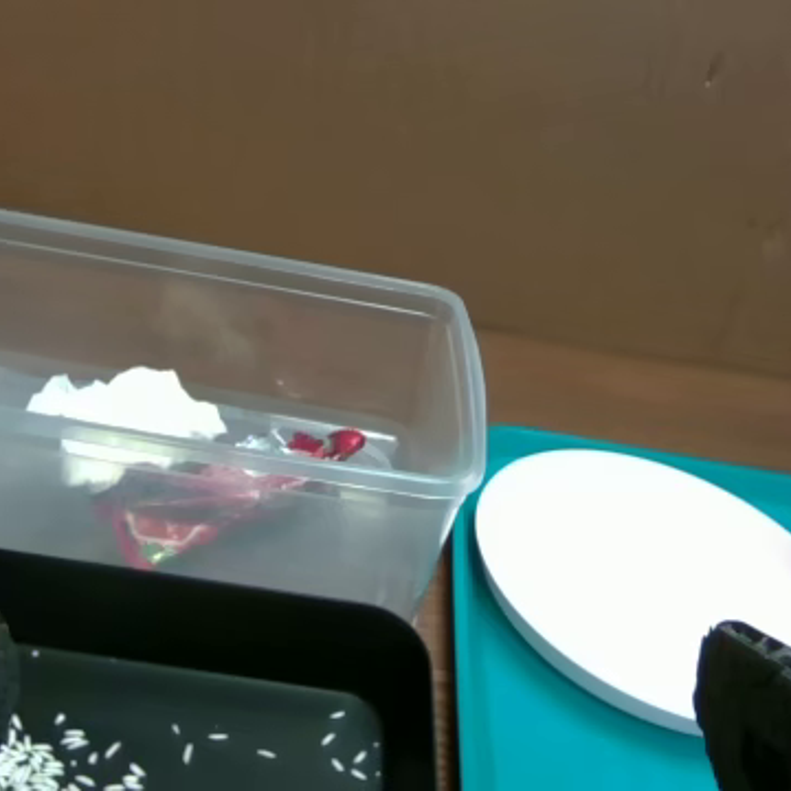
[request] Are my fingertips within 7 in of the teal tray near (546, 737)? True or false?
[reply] false
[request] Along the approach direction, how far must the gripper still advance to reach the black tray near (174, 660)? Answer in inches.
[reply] It's 5.2 in.
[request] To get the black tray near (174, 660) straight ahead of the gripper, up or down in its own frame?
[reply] In the gripper's frame, pointing straight at the black tray near (174, 660) requires the gripper to move down.
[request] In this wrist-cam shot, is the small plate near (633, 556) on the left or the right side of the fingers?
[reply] My answer: right.
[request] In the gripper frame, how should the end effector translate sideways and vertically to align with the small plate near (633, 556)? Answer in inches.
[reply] It's 5.7 in right and 6.6 in down in the gripper's frame.
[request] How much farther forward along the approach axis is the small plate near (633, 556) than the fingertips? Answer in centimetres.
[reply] It's 23.0 cm.
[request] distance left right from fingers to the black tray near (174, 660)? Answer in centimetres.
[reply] Looks like 7.2 cm left.
